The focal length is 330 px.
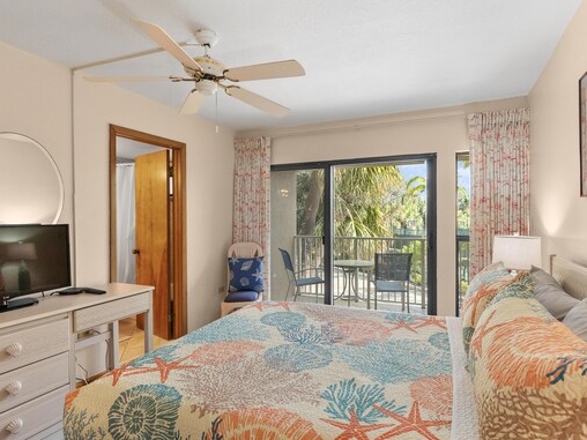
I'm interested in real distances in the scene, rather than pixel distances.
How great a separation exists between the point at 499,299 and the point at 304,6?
1897 millimetres

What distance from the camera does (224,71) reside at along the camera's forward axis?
2.05 meters

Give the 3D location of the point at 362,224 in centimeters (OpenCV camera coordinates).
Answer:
(99, 7, 463)

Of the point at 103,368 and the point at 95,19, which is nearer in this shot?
the point at 95,19

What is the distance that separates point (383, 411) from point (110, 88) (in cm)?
349

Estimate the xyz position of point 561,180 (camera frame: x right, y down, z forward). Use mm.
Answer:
(1908, -279, 2237)

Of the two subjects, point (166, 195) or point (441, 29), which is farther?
point (166, 195)

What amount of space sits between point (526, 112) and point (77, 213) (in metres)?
4.34

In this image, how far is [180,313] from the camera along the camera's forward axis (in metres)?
4.05

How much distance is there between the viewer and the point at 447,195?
144 inches

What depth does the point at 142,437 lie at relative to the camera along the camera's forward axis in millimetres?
1286

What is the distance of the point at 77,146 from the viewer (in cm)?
302

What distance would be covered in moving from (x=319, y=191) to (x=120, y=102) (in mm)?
2481

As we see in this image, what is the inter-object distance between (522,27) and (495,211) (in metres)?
1.82

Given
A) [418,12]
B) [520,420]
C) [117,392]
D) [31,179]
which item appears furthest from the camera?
[31,179]

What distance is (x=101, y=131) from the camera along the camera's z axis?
319cm

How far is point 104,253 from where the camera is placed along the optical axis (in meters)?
3.22

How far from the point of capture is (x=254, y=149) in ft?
15.4

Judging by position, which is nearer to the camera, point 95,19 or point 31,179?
point 95,19

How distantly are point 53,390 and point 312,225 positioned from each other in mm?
3196

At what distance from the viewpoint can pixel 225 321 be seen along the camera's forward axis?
90.1 inches

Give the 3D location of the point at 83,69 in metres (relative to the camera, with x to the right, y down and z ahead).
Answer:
(-1.74, -1.26, 2.92)

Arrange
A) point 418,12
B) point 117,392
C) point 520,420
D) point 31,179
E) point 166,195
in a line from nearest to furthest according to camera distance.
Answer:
point 520,420, point 117,392, point 418,12, point 31,179, point 166,195
